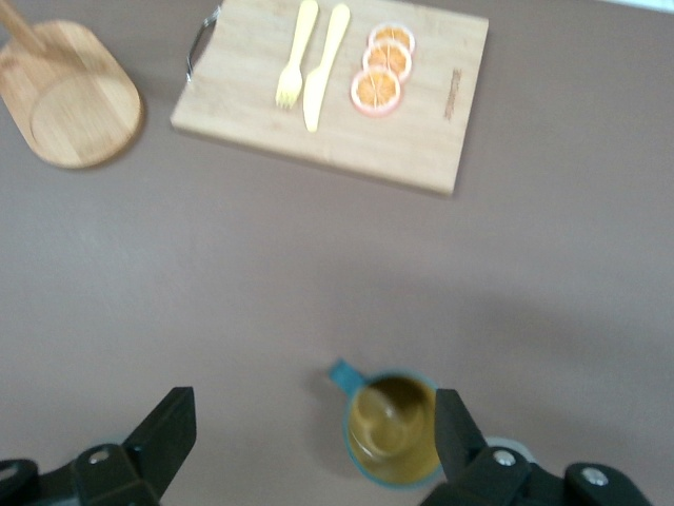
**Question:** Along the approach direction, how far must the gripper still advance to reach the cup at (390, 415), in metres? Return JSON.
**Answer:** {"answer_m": 0.206}

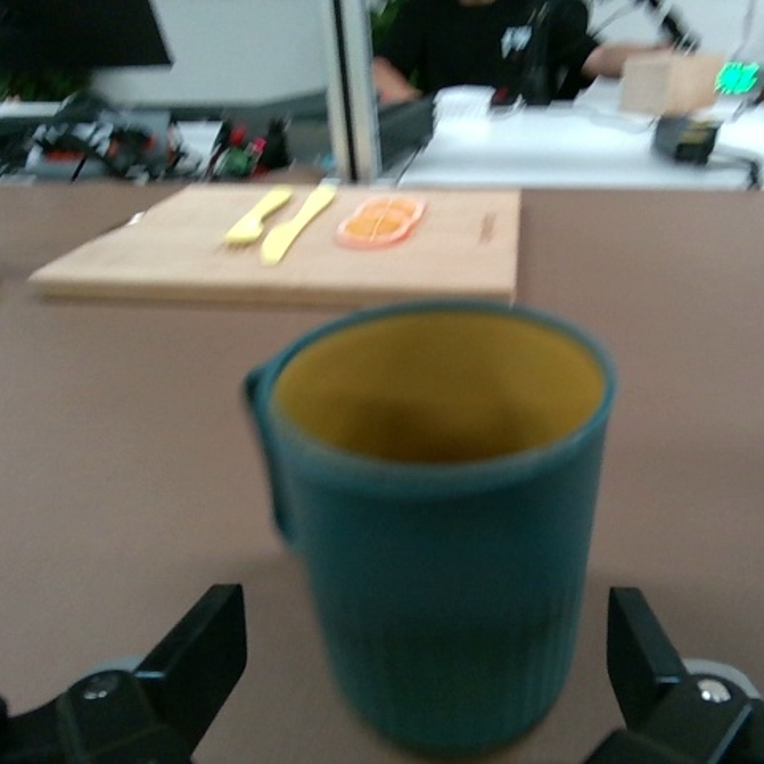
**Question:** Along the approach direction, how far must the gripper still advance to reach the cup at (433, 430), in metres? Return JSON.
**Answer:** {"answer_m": 0.027}

